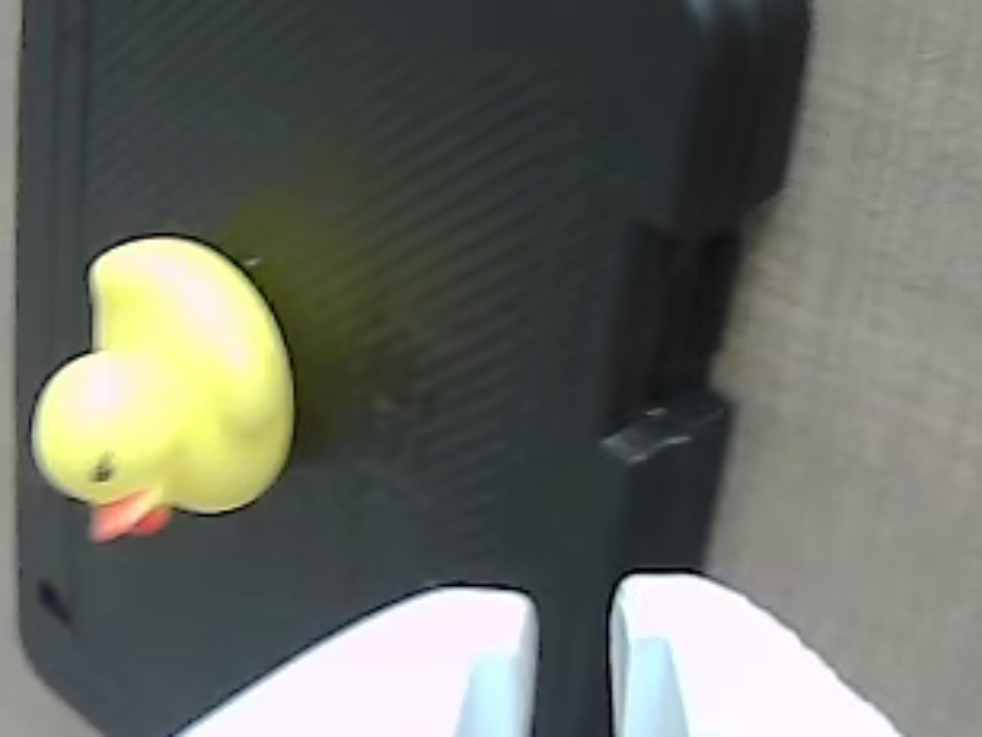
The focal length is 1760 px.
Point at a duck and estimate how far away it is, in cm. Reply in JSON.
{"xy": [161, 422], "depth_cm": 20.1}
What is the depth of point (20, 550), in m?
0.268
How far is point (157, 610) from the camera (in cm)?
24.7
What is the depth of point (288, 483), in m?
0.221
